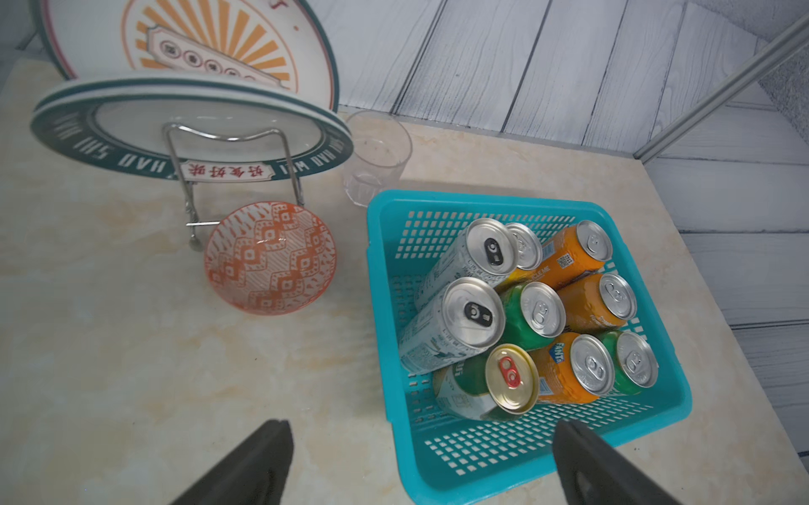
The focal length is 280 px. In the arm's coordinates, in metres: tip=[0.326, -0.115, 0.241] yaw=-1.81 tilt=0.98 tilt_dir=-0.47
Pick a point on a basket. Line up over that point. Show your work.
Basket: pixel (464, 460)
Spot straight below the gripper: (340, 423)
Offset right in the image ≈ 0.102 m
Offset up in the image ≈ -0.028 m
Image right, in the arm's axes = (cos(yaw), sin(yaw)) = (cos(-1.81), sin(-1.81)) = (-0.237, -0.972)
Image up, in the arm's axes = (-sin(yaw), cos(yaw)) = (0.972, -0.237)
Move = offset right × image right + offset up × image up = 0.102 × (-0.237, -0.972) + (-0.028) × (0.972, -0.237) = (-0.051, -0.093) m
Goal = tip + move = (0.326, -0.115) + (-0.051, -0.093) = (0.275, -0.208) m
Distance to move = √((-0.051)² + (-0.093)²) = 0.106 m
Already lined up (within 0.02 m)? 0.106 ≥ 0.02, so no
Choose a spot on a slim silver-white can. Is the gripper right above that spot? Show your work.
Slim silver-white can: pixel (459, 325)
Spot straight below the gripper: (340, 423)
Offset right in the image ≈ 0.064 m
Offset up in the image ≈ 0.062 m
Image right, in the arm's axes = (cos(yaw), sin(yaw)) = (cos(-1.81), sin(-1.81)) = (-0.237, -0.972)
Image up, in the arm's axes = (-sin(yaw), cos(yaw)) = (0.972, -0.237)
Move = offset right × image right + offset up × image up = 0.064 × (-0.237, -0.972) + 0.062 × (0.972, -0.237) = (0.045, -0.077) m
Goal = tip + move = (0.326, -0.115) + (0.045, -0.077) = (0.371, -0.192) m
Distance to move = √(0.045² + (-0.077)²) = 0.089 m
Lined up (within 0.02 m)? 0.089 ≥ 0.02, so no
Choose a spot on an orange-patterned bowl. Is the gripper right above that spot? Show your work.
Orange-patterned bowl: pixel (271, 255)
Spot straight below the gripper: (340, 423)
Offset right in the image ≈ -0.097 m
Offset up in the image ≈ 0.157 m
Image right, in the arm's axes = (cos(yaw), sin(yaw)) = (cos(-1.81), sin(-1.81)) = (-0.237, -0.972)
Image up, in the arm's axes = (-sin(yaw), cos(yaw)) = (0.972, -0.237)
Move = offset right × image right + offset up × image up = -0.097 × (-0.237, -0.972) + 0.157 × (0.972, -0.237) = (0.176, 0.057) m
Goal = tip + move = (0.326, -0.115) + (0.176, 0.057) = (0.502, -0.058) m
Distance to move = √(0.176² + 0.057²) = 0.185 m
Lined up (within 0.02 m)? 0.185 ≥ 0.02, so no
